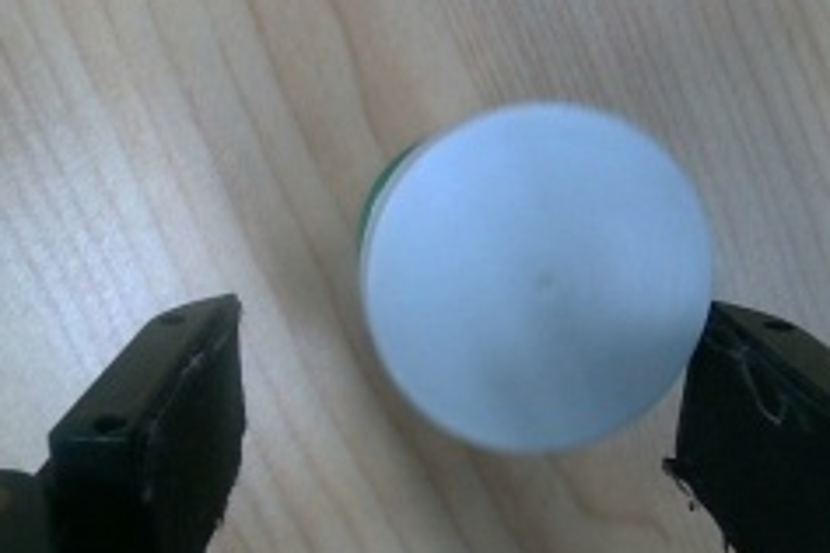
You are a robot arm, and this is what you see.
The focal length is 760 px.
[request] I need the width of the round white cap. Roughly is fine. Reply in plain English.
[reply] About 40 millimetres, judging by the image.
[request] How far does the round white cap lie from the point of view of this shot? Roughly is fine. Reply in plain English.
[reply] Maybe 85 millimetres.
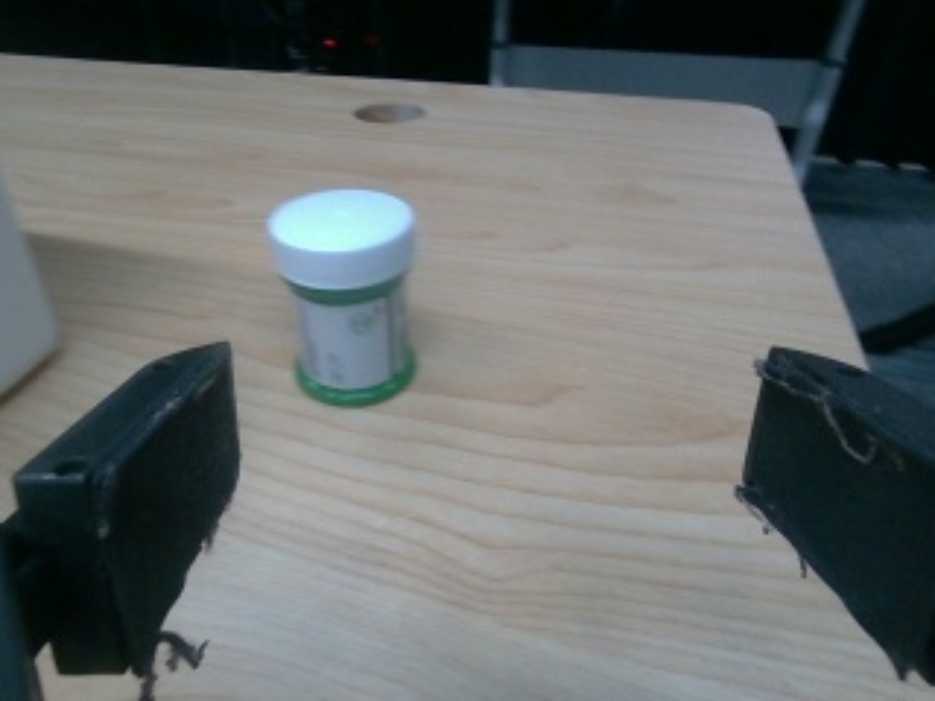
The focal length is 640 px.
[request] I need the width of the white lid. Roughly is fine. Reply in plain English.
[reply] About 37 millimetres, judging by the image.
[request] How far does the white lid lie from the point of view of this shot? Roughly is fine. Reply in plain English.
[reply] Maybe 173 millimetres.
